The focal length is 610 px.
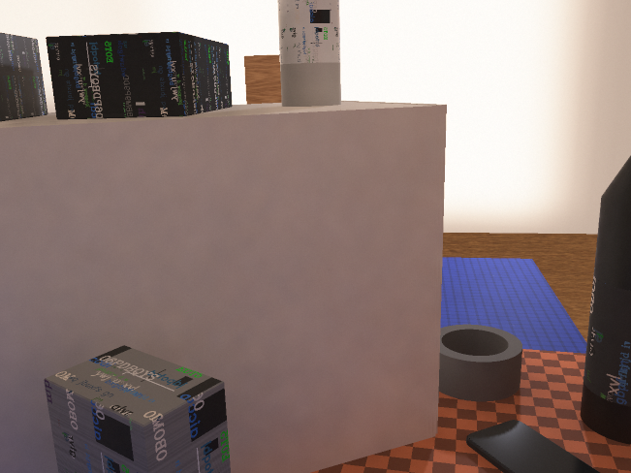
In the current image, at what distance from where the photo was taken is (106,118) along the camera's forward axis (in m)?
0.48

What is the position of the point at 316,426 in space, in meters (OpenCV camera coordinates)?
(0.001, 0.173, 0.552)

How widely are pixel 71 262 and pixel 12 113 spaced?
152mm

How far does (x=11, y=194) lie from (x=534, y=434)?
0.51 metres

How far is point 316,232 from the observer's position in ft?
1.67

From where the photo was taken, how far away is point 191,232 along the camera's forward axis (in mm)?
467

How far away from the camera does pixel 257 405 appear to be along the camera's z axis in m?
0.52

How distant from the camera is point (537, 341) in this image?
82.7cm

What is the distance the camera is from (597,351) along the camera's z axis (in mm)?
599

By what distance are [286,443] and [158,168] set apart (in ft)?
0.88

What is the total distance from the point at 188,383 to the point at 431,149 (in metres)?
0.29

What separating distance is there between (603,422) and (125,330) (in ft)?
1.52

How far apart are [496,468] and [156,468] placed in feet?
1.13

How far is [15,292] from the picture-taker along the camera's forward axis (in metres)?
0.43

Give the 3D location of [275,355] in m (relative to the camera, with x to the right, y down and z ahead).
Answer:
(-0.034, 0.101, 0.519)

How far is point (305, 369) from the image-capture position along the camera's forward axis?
1.754 ft

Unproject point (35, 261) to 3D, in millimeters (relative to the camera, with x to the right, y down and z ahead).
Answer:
(-196, 17, 427)

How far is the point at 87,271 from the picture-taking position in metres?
0.44
